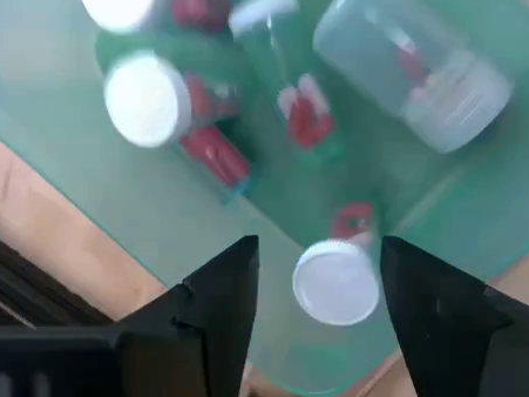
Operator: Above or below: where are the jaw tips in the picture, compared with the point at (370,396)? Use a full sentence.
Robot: The jaw tips appear above the point at (370,396) in the picture.
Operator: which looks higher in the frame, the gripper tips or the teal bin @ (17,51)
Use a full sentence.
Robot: In the frame, the teal bin @ (17,51) appears higher than the gripper tips.
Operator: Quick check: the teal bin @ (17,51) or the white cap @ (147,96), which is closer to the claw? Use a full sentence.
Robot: Considering the teal bin @ (17,51) and the white cap @ (147,96), the one nearest the gripper tips turns out to be the white cap.
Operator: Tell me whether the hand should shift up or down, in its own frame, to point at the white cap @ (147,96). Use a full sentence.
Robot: For pointing at the white cap @ (147,96), the required vertical shift in the gripper's own frame is up.
